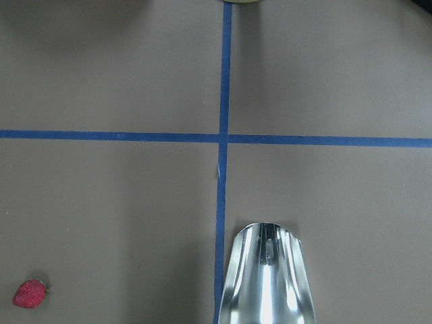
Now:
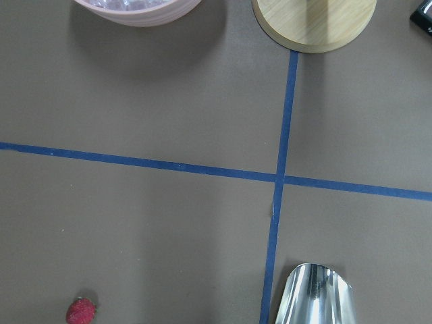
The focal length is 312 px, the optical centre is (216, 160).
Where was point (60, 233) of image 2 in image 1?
[4, 215]
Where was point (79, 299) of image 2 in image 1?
[28, 280]
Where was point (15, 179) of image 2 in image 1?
out of view
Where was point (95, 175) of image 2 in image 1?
[34, 153]
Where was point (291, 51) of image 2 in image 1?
[225, 3]
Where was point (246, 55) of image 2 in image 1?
[178, 12]
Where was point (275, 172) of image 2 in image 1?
[217, 132]
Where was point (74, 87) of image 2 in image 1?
[4, 64]
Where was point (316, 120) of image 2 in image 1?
[256, 73]
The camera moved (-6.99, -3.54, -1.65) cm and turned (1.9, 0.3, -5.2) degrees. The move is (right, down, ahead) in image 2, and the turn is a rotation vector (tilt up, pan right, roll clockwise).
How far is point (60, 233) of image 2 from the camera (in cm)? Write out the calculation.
In image 1: (4, 215)
Lens distortion: small
With the camera's turn undone = (4, 215) rotated by (-1.9, -0.3, 5.2) degrees = (-4, 206)
Disparity in x = -4 − 60 = -64 px
Pixels from centre = -4 − 216 = -220 px
Depth = (focal length × move right − pixels from centre × move ahead) / disparity = (312 × (-6.99) − (-220) × (-1.65)) / (-64) = (-2180.88 − 363) / (-64) = -2543.88 / (-64) = 39.7 cm
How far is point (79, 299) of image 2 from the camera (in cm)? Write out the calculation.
In image 1: (28, 280)
Lens distortion: small
With the camera's turn undone = (28, 280) rotated by (-1.9, -0.3, 5.2) degrees = (13, 274)
Disparity in x = 13 − 79 = -66 px
Pixels from centre = 13 − 216 = -203 px
Depth = (focal length × move right − pixels from centre × move ahead) / disparity = (312 × (-6.99) − (-203) × (-1.65)) / (-66) = (-2180.88 − 334.95) / (-66) = -2515.83 / (-66) = 38.1 cm
